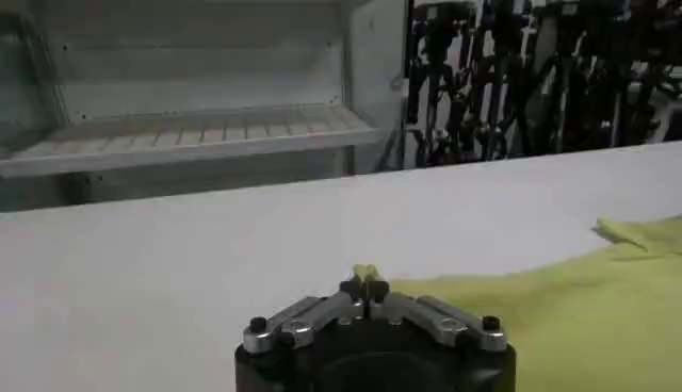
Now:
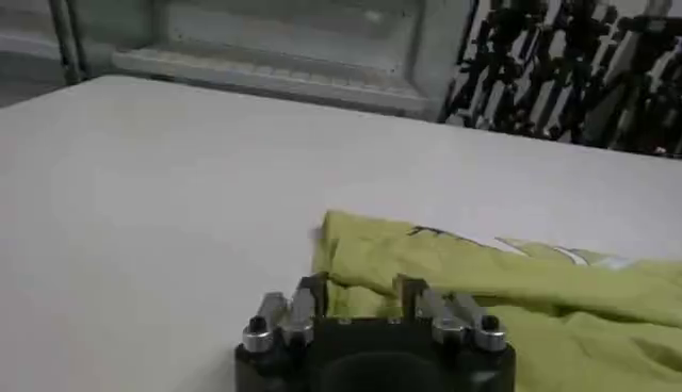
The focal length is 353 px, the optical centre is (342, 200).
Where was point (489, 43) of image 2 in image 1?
[423, 55]
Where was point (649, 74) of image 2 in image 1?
[574, 54]
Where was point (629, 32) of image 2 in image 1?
[545, 19]
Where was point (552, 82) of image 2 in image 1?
[492, 82]
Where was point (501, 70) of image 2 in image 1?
[441, 81]
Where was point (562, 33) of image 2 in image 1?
[489, 32]
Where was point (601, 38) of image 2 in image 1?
[523, 30]
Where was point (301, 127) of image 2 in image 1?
[259, 232]
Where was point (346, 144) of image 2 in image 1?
[327, 244]
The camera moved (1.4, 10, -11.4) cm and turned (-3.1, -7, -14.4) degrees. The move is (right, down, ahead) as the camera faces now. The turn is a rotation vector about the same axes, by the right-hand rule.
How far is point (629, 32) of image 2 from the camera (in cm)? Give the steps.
Match in image 1: (545, 19)
Lens distortion: small
With the camera's turn undone = (545, 19) rotated by (3.1, 7, 14.4) degrees = (661, 46)
Disparity in x = 661 − 629 = 32 px
Pixels from centre = 661 − 342 = 319 px
Depth = (focal length × move right − pixels from centre × move ahead) ÷ disparity = (353 × 1.4 − 319 × (-11.4)) ÷ 32 = (494.2 − (-3636.6)) ÷ 32 = 4130.8 ÷ 32 = 129.1 cm
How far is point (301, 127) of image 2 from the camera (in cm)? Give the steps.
Match in image 1: (259, 232)
Lens distortion: small
With the camera's turn undone = (259, 232) rotated by (3.1, 7, 14.4) degrees = (300, 197)
Disparity in y = 197 − 127 = 70 px
Pixels from centre = 197 − 200 = -3 px
Depth = (focal length × move down − pixels from centre × move ahead) ÷ disparity = (353 × 10 − (-3) × (-11.4)) ÷ 70 = (3530 − 34.2) ÷ 70 = 3495.8 ÷ 70 = 49.9 cm
